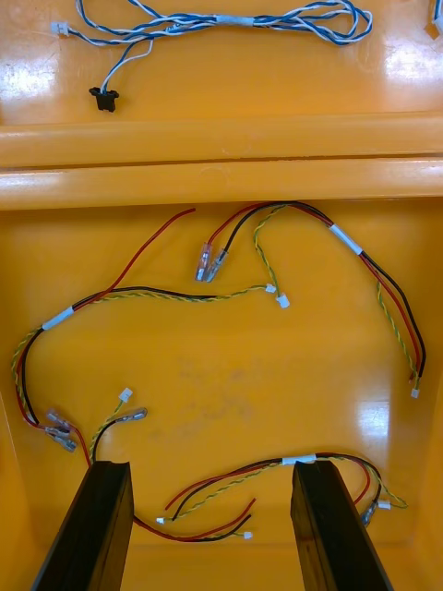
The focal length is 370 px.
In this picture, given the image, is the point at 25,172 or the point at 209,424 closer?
the point at 25,172

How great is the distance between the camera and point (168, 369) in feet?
0.787

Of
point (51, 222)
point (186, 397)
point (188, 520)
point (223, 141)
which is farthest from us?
point (188, 520)

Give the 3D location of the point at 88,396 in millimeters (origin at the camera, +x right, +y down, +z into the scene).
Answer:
(-85, 69, 246)

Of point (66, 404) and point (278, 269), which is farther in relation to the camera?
point (66, 404)

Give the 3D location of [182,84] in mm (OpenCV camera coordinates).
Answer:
(-16, -110, 189)

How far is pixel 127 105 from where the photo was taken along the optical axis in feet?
0.630

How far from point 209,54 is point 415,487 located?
1.055ft

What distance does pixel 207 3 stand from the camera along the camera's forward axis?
0.582 feet

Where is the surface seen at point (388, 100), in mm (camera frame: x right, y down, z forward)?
(93, -104, 191)

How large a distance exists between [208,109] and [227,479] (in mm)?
247

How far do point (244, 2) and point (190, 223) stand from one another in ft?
0.366

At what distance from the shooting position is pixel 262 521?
280 mm

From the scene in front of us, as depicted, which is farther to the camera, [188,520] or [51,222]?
[188,520]

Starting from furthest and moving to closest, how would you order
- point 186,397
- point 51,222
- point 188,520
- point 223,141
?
point 188,520 > point 186,397 > point 51,222 > point 223,141

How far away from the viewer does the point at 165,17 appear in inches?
6.97

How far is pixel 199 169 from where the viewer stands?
14.2 cm

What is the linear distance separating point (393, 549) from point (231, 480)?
14.6cm

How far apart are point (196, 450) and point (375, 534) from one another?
163mm

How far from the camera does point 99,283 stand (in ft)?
0.727

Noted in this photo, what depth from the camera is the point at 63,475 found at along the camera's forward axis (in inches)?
10.56

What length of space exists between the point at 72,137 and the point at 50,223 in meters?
0.085

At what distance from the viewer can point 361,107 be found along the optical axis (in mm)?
192
